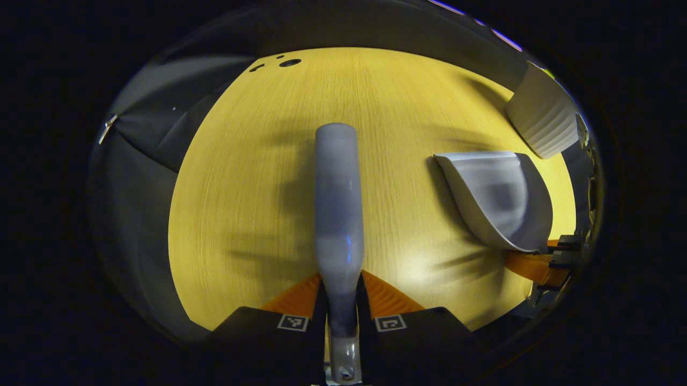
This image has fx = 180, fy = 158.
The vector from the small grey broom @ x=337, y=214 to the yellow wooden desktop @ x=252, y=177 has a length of 13 centimetres.
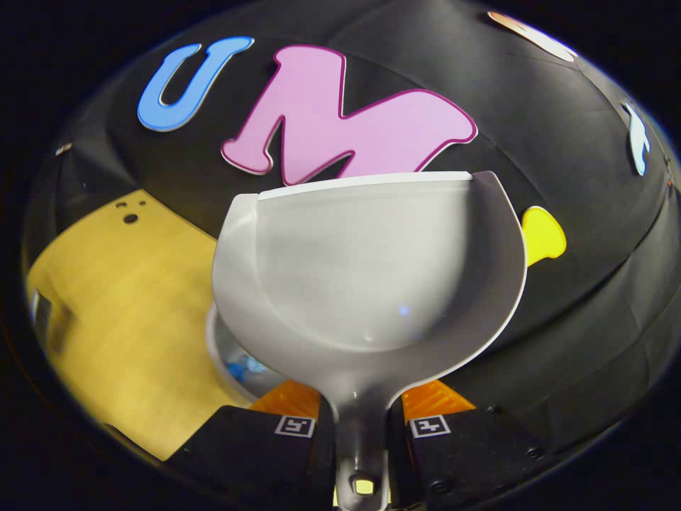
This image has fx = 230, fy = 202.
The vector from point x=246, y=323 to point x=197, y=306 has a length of 37 centimetres.
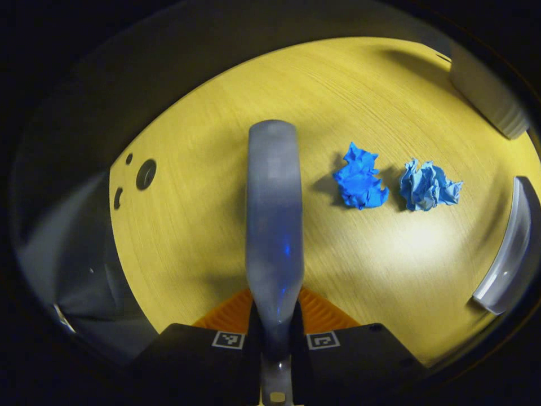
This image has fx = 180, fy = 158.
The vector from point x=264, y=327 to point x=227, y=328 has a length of 3 centimetres.
